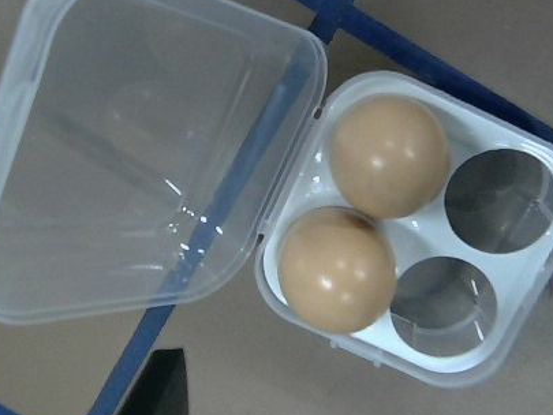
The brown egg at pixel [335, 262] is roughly 4cm across.
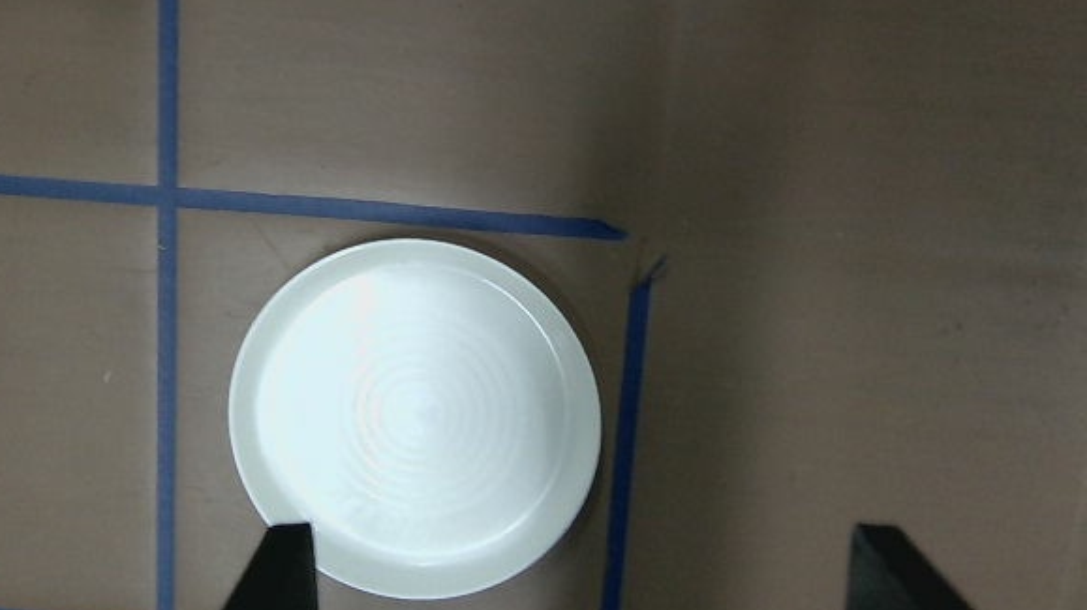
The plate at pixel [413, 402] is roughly 18cm across.
